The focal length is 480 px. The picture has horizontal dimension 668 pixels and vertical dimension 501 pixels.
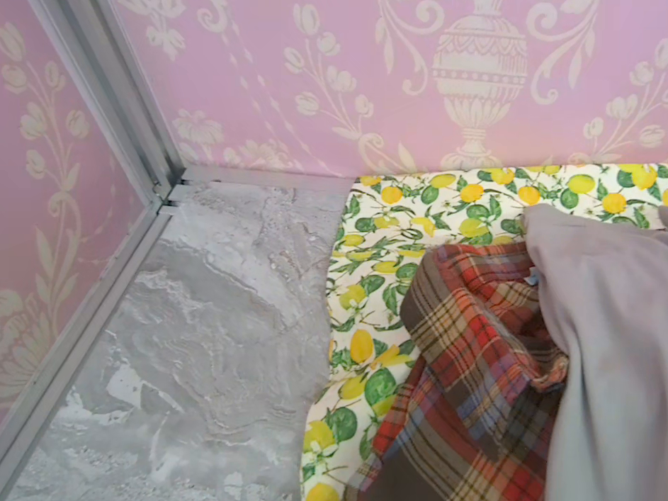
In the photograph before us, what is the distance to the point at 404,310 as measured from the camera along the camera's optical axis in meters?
0.301

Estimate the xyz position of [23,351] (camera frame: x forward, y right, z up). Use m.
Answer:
(0.451, -0.234, -0.075)

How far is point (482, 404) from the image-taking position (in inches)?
9.43

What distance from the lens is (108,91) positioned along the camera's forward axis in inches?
19.23

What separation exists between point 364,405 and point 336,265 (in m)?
0.135

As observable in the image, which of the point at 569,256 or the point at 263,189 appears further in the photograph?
the point at 263,189

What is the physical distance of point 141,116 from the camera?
509mm

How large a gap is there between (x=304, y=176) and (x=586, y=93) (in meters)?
0.286

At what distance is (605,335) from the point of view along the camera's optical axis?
0.218 metres

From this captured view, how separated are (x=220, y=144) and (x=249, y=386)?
267 mm

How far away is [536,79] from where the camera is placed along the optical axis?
15.21 inches

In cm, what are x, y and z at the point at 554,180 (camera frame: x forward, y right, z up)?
(42.5, 21.1, 6.4)

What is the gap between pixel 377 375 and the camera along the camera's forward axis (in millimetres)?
305

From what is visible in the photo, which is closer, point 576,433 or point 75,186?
point 576,433

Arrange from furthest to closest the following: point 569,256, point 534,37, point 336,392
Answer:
point 534,37 → point 336,392 → point 569,256

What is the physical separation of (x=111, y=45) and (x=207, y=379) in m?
0.280

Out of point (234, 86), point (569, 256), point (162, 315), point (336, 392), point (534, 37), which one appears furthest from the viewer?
point (234, 86)

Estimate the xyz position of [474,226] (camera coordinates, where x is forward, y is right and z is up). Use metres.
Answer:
(0.408, 0.125, 0.020)

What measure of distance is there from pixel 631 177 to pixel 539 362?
0.844 feet

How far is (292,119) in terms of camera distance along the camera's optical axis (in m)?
0.492

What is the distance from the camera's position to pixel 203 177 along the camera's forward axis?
55.0 cm

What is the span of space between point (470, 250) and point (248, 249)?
211 mm

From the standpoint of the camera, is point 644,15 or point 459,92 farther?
point 459,92
